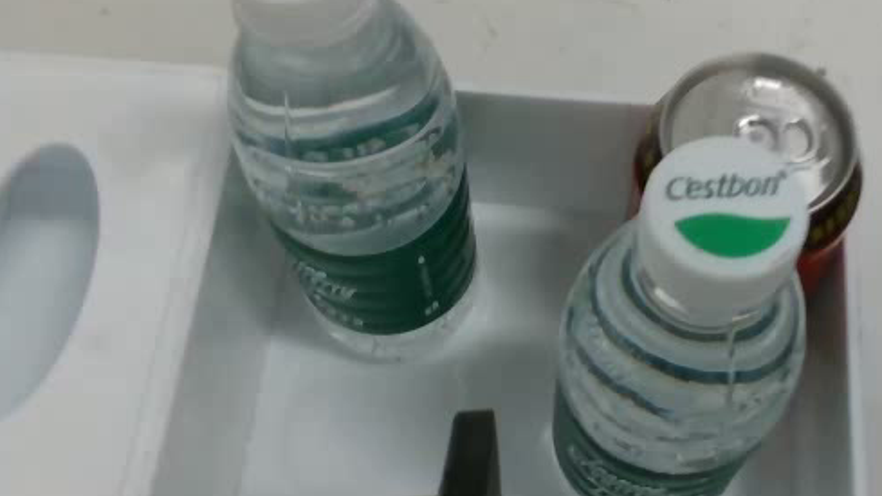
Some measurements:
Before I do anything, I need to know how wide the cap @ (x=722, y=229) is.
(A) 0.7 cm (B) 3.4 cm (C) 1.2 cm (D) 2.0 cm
B
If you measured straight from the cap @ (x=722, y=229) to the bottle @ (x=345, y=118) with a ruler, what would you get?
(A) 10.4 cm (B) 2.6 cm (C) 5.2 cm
A
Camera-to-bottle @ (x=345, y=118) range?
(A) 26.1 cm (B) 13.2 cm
A
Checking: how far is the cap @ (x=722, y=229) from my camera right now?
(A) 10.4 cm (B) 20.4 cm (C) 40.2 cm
B
